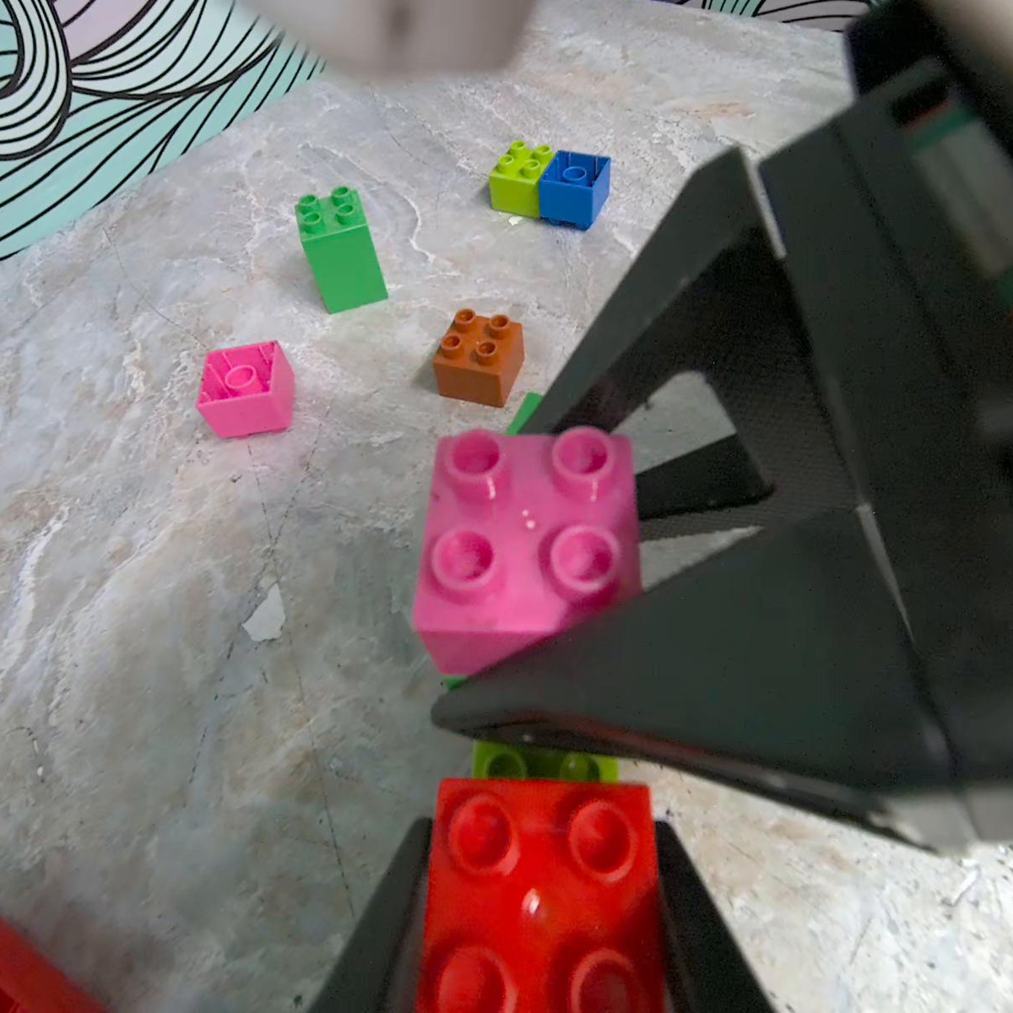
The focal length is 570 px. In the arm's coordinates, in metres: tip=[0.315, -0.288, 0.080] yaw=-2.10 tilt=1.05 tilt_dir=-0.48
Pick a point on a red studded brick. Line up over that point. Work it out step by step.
Red studded brick: at (542, 905)
Spot straight below the gripper: (534, 838)
Error right in the picture ≈ 0.003 m
Error up in the picture ≈ -0.009 m
Picture right, in the arm's axes = (cos(yaw), sin(yaw)) = (cos(-2.10), sin(-2.10)) = (-0.505, -0.863)
Picture up, in the arm's axes = (-sin(yaw), cos(yaw)) = (0.863, -0.505)
Move = error right × picture right + error up × picture up = 0.003 × (-0.505, -0.863) + (-0.009) × (0.863, -0.505) = (-0.009, 0.002) m
Goal = tip + move = (0.315, -0.288) + (-0.009, 0.002) = (0.306, -0.286) m
Distance to move = √((-0.009)² + 0.002²) = 0.009 m
Lined up before moving (within 0.02 m)? 0.009 < 0.02, so yes
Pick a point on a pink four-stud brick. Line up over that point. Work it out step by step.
Pink four-stud brick: at (529, 542)
Spot straight below the gripper: (534, 838)
Error right in the picture ≈ 0.002 m
Error up in the picture ≈ 0.032 m
Picture right, in the arm's axes = (cos(yaw), sin(yaw)) = (cos(-2.10), sin(-2.10)) = (-0.505, -0.863)
Picture up, in the arm's axes = (-sin(yaw), cos(yaw)) = (0.863, -0.505)
Move = error right × picture right + error up × picture up = 0.002 × (-0.505, -0.863) + 0.032 × (0.863, -0.505) = (0.027, -0.018) m
Goal = tip + move = (0.315, -0.288) + (0.027, -0.018) = (0.342, -0.306) m
Distance to move = √(0.027² + (-0.018)²) = 0.032 m
Lined up before moving (within 0.02 m)? 0.032 ≥ 0.02, so no
